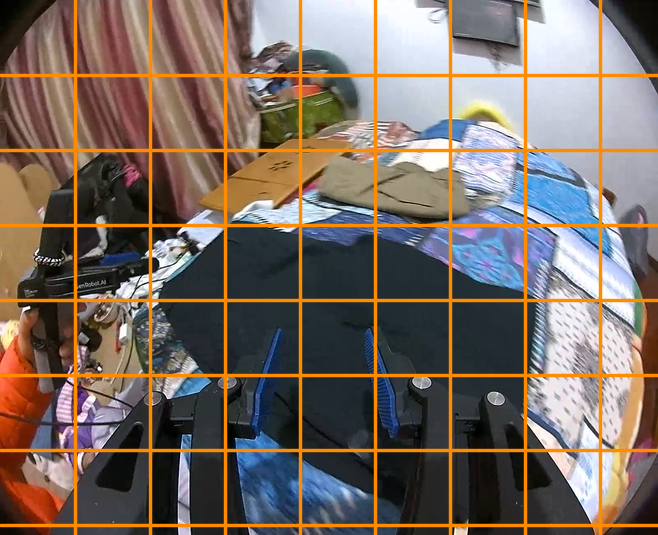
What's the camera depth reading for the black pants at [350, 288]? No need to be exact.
255 mm.
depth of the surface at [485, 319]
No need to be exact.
185 mm.
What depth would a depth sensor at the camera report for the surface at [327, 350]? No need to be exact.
202 mm.
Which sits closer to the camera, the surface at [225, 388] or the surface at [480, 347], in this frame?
The surface at [225, 388].
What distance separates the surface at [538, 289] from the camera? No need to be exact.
256 mm.
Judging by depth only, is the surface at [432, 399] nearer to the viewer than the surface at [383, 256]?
Yes.
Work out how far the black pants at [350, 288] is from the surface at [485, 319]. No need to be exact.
135 mm.
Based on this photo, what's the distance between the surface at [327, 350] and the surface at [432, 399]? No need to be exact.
142 mm.
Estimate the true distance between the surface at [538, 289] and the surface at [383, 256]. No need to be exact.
237 mm.
